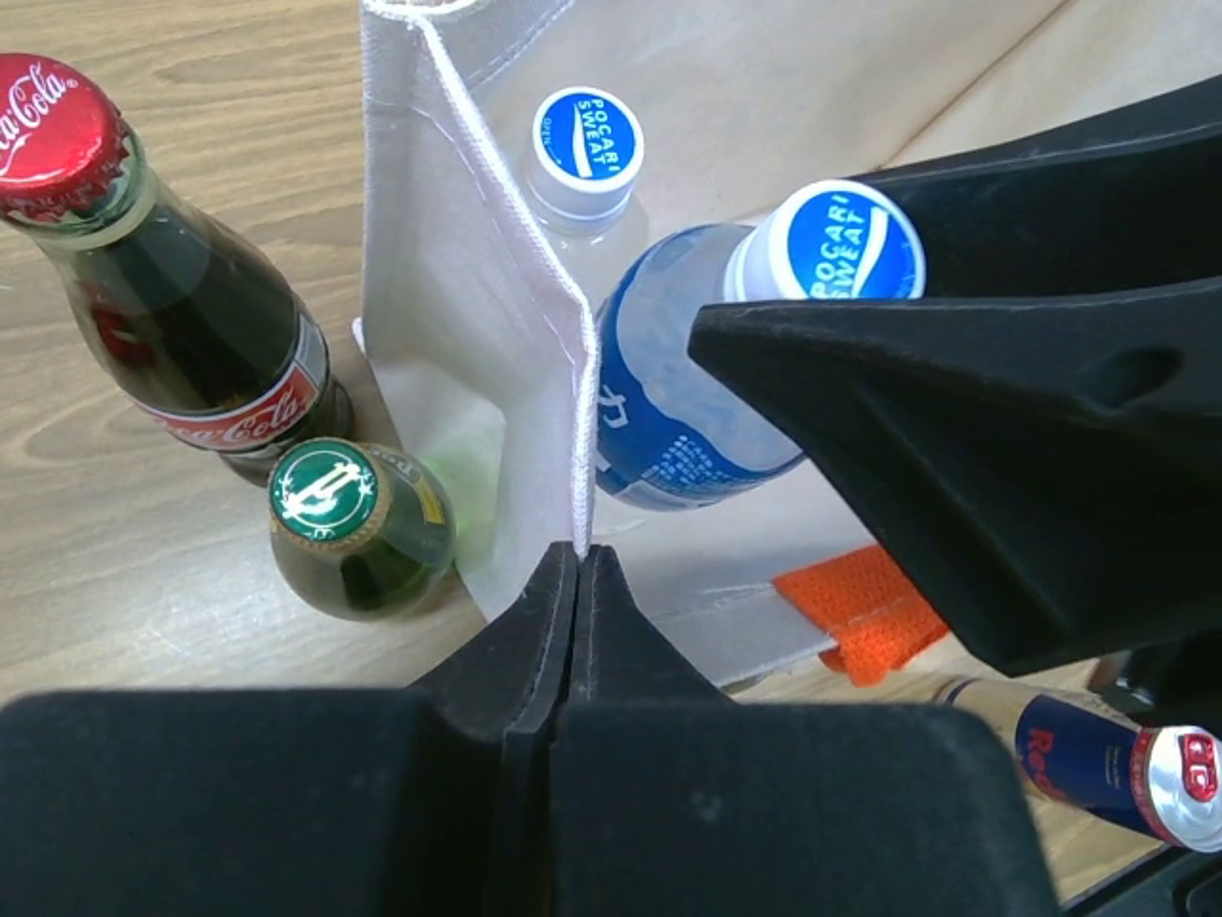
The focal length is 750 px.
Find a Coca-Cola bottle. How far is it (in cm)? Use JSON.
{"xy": [188, 316], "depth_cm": 17.8}
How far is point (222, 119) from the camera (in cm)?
37.4
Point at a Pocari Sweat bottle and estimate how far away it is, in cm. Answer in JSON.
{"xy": [684, 444], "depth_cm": 16.2}
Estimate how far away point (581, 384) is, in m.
0.139
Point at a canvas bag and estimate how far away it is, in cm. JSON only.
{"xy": [766, 96], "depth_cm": 32.3}
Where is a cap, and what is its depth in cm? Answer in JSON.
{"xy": [837, 239], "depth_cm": 12.6}
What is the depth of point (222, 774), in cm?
3.1
